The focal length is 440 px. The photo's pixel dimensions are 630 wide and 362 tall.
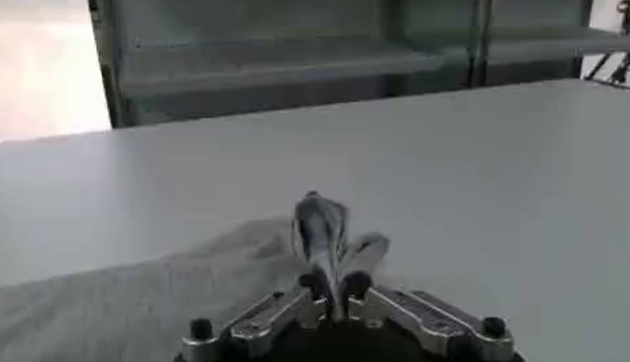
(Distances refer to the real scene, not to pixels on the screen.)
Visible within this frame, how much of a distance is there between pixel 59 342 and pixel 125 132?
35.6 cm

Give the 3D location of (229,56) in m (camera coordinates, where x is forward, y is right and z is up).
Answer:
(1.270, -0.247, 0.360)

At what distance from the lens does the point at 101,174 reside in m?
0.431

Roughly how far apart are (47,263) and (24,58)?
147.2 cm

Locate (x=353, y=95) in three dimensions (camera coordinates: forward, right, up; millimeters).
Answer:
(1635, 140, 316)

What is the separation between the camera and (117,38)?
1316 millimetres

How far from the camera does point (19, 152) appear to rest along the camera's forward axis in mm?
479

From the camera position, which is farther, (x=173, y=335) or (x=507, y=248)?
(x=507, y=248)

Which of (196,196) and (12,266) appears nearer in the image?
(12,266)

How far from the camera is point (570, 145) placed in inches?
20.06

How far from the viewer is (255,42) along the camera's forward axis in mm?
1472

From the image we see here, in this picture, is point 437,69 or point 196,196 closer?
point 196,196

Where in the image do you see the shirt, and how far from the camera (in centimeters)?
(51, 337), 23.6 centimeters

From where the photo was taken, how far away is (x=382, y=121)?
1.905ft

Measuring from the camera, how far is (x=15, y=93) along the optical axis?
4.872 ft

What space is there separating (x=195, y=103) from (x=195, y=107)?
0.014m

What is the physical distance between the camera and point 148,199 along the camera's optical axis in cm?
38.6

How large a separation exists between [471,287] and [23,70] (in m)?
1.666
